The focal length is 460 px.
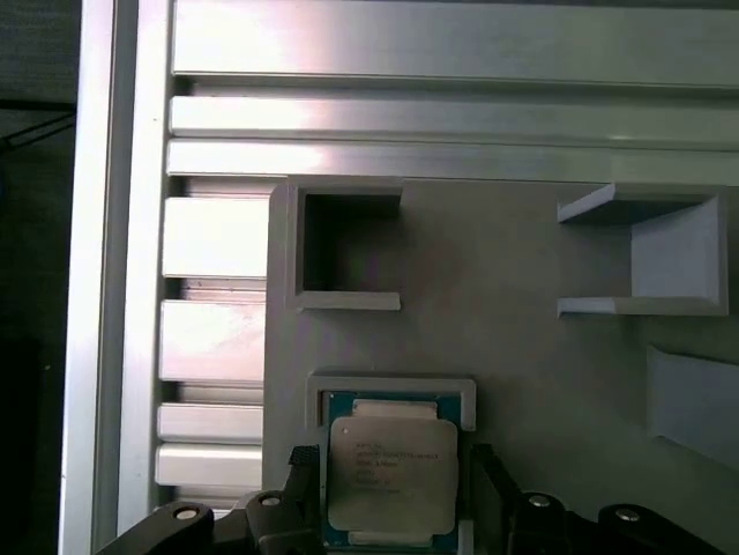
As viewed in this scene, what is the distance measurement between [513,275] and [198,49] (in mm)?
151

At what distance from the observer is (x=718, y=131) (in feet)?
0.582

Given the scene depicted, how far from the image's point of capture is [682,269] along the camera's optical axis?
0.462 ft

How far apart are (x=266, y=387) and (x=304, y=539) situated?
0.273ft

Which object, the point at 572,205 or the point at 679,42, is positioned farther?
the point at 679,42

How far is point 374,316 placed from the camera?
16.9 cm

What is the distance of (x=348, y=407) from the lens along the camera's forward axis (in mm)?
156

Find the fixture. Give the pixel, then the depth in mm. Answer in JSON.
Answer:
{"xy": [520, 383], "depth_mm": 167}

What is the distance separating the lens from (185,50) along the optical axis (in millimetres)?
180

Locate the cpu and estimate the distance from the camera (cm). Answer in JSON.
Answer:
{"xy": [393, 468], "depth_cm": 15.1}

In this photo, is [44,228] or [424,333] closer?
[424,333]

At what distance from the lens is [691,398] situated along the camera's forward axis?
0.148 meters

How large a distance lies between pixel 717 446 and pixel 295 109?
18.4 centimetres

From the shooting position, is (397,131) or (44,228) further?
(44,228)

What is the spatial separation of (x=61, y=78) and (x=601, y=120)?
1.266 metres

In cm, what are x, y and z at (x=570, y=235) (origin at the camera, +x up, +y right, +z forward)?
(1.7, 7.6, 16.9)

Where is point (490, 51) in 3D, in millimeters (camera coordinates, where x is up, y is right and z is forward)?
(90, 48, 179)

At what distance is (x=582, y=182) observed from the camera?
177 mm

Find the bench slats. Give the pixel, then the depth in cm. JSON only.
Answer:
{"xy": [214, 237], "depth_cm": 17.8}

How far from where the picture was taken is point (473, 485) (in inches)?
5.62
